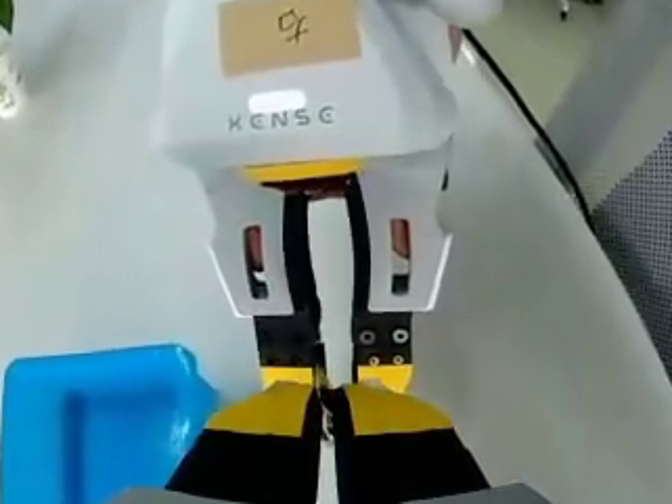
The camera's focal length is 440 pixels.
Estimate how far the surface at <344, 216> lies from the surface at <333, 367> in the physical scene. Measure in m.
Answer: Straight line: 0.104 m.
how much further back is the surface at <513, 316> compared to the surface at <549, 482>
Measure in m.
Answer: Something like 0.053 m.
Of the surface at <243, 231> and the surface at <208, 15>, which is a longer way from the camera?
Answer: The surface at <243, 231> lies farther out.
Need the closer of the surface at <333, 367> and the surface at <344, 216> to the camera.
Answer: The surface at <333, 367> is nearer the lens.
